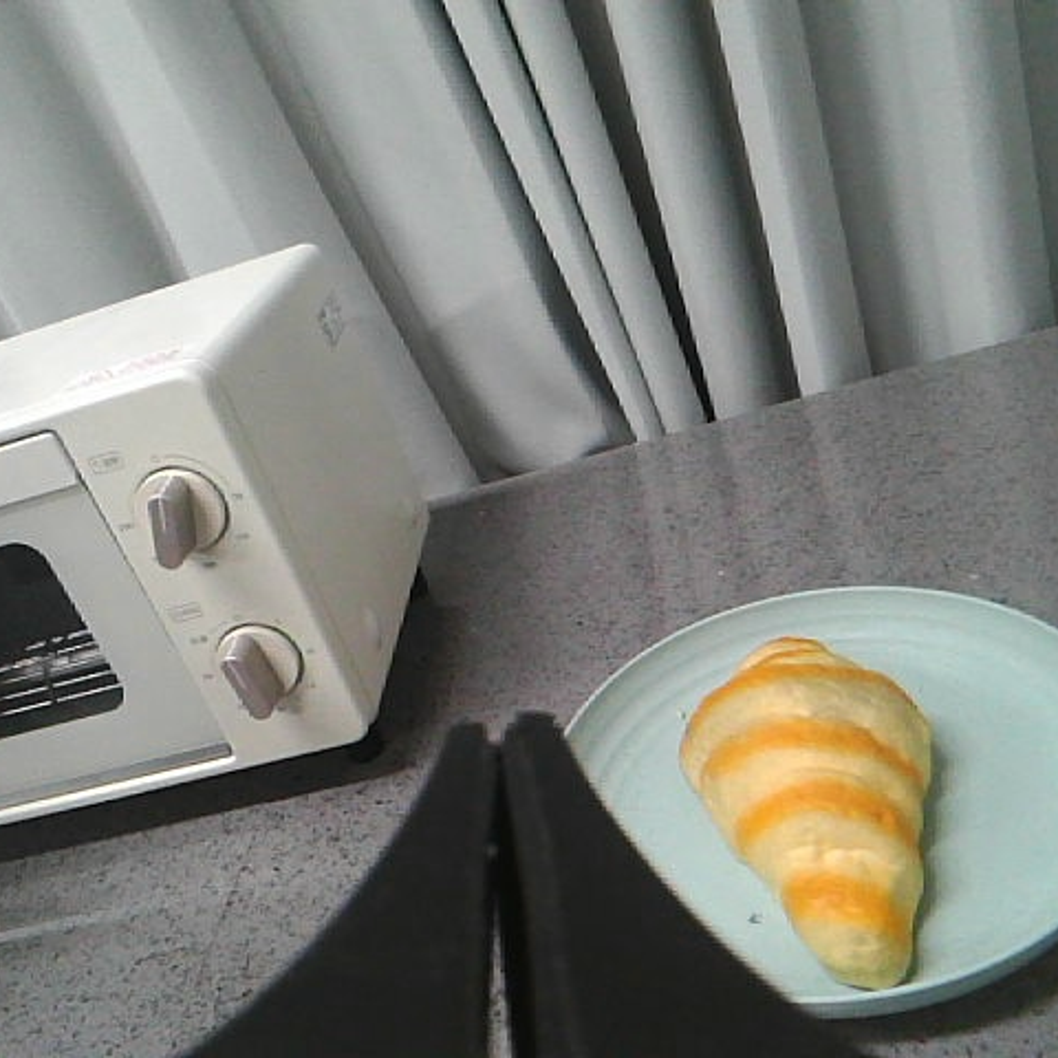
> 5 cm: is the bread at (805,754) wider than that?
yep
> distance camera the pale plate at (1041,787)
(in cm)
about 35.5 cm
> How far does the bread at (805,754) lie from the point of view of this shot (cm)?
about 34.7 cm
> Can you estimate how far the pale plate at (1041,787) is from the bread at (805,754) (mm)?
about 80 mm
